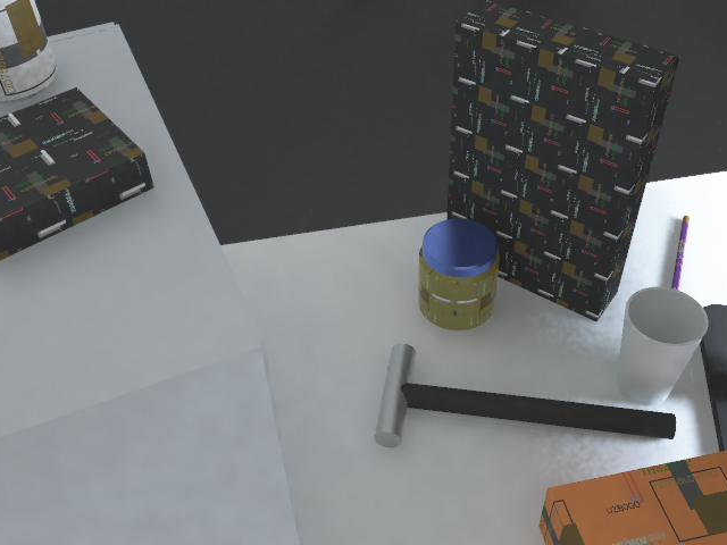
Prompt: What's the camera's distance to the box near 553,148 (mm)? Return JSON.
Response: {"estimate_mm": 790}

Prompt: Tell me how far it is between the pencil near 680,252 and the cup near 650,358. Measure in mm. Return JSON.
Response: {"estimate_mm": 250}

Prompt: Give me the depth of the pencil near 680,252. Measure in mm. Return JSON.
Response: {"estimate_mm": 960}

